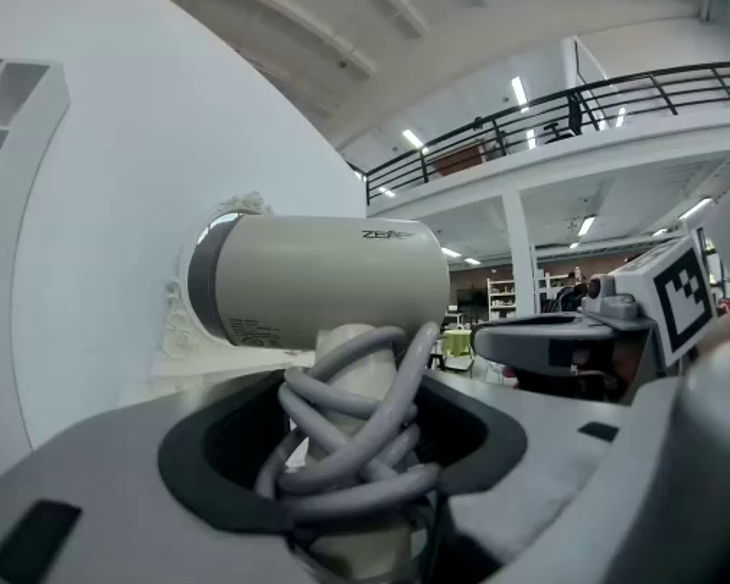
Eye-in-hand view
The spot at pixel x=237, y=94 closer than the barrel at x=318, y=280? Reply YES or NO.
NO
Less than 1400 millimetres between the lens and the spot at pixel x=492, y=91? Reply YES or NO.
NO
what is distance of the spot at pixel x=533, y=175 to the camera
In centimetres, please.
around 216.7 centimetres
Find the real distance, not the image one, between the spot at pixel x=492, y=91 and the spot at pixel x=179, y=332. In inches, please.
around 255.8 inches
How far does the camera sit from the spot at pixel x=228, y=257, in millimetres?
around 91 millimetres
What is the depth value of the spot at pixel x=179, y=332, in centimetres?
around 69.2 centimetres
